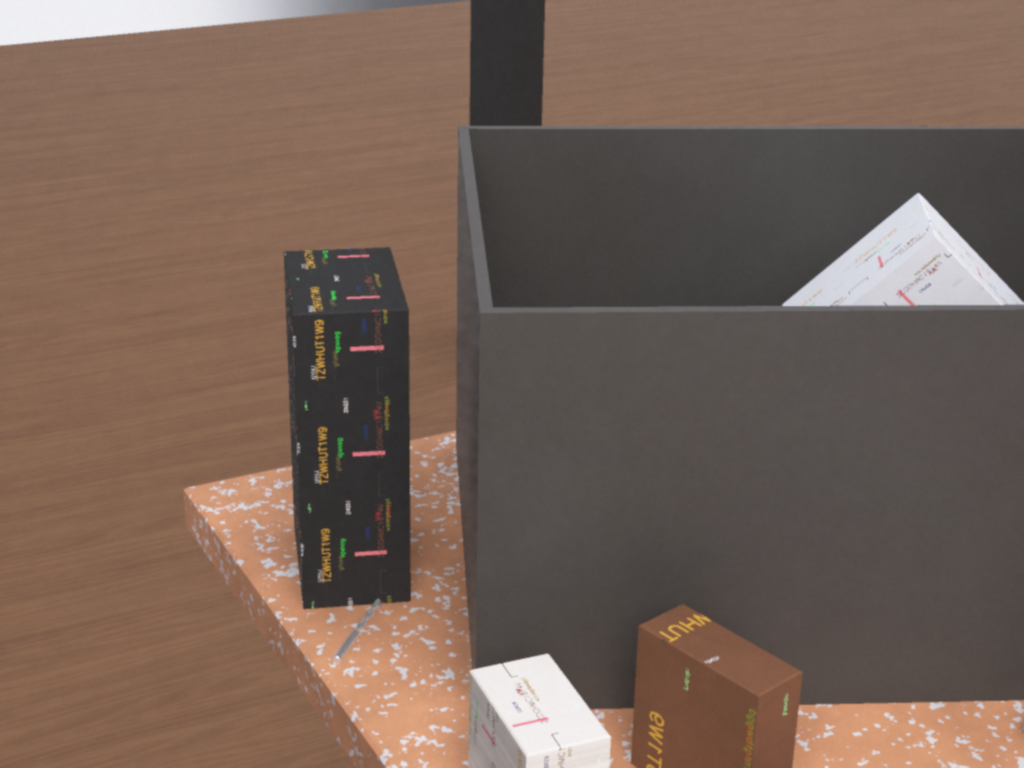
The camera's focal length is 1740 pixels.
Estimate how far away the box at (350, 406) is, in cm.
97.5
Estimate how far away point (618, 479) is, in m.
0.835
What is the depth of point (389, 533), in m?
0.959
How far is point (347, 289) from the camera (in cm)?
92.8
